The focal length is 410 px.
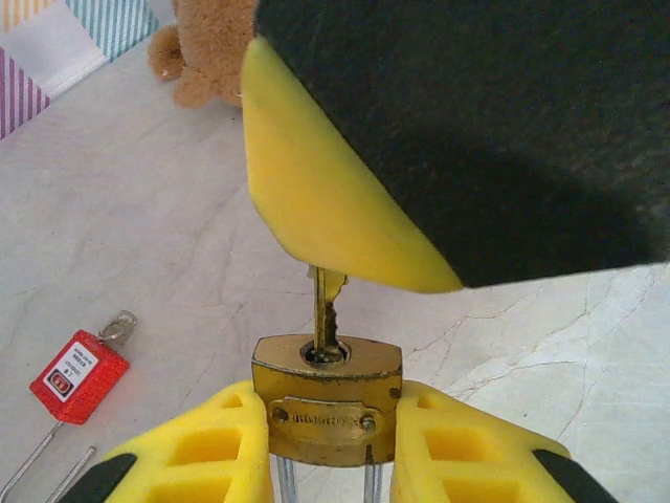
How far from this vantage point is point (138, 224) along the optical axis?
345mm

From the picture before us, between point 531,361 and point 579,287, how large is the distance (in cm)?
5.3

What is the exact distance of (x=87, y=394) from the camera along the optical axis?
0.251 metres

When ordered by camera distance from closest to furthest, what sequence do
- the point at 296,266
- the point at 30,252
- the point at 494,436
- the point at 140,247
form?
the point at 494,436 < the point at 296,266 < the point at 140,247 < the point at 30,252

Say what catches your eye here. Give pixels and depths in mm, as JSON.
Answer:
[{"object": "brass padlock", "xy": [327, 403], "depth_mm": 78}, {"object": "key", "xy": [325, 304], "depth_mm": 83}]

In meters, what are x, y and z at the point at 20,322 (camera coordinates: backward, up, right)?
(-0.317, -0.054, -0.241)

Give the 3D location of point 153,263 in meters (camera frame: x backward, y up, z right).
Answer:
(-0.317, -0.008, -0.136)

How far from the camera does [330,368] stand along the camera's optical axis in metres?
0.081

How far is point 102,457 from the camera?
242 millimetres

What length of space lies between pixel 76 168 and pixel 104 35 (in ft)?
0.722

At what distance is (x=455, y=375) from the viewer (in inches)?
8.66

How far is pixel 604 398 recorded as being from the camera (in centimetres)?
19.8

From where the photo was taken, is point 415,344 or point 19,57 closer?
point 415,344

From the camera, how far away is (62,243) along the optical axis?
356 mm

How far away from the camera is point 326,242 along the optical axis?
0.057 meters

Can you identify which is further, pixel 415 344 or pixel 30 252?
pixel 30 252

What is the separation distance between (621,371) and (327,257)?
0.211 meters

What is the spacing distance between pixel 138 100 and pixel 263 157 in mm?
482
